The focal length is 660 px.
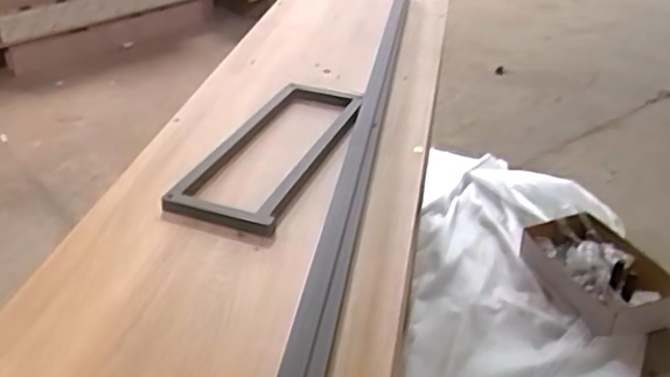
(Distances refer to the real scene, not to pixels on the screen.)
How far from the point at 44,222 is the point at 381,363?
170.0 cm

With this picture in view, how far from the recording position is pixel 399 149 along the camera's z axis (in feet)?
3.30

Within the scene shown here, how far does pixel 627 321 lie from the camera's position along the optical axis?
5.338 feet

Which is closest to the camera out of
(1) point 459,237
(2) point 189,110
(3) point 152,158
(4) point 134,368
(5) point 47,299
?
(4) point 134,368

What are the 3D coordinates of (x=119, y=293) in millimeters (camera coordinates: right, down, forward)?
(-233, 113, 710)

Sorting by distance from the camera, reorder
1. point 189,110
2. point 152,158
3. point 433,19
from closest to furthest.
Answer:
point 152,158 < point 189,110 < point 433,19

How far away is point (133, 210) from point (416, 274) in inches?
44.43

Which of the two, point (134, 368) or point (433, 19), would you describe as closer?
point (134, 368)

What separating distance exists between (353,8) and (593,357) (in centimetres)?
101.1

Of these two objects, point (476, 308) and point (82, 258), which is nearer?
point (82, 258)

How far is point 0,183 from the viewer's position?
2.33 metres

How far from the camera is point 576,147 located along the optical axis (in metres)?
2.74

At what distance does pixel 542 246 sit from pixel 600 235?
195mm

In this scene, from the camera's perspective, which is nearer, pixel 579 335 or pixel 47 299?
pixel 47 299

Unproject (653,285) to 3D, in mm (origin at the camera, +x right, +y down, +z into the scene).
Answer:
(789, 241, 1663)

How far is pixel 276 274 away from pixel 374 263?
114mm

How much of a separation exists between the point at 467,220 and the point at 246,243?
1.45m

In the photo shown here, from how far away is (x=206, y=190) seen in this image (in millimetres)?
887

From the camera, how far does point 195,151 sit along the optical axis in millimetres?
1021

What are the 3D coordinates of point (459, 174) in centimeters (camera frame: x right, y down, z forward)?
(45.1, -5.1, 242.5)

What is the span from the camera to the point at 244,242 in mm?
802

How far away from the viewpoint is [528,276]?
183.4 centimetres

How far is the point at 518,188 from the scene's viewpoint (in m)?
2.20
